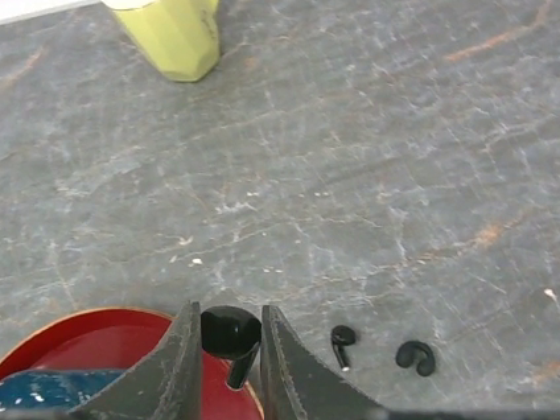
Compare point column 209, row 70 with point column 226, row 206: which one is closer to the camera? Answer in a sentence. Of point column 226, row 206 and point column 209, row 70, the one nearer the lens is point column 226, row 206.
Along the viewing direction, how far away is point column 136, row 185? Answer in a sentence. Point column 136, row 185 appears at a camera distance of 49.7 cm.
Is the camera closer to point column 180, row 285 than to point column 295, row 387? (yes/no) No.
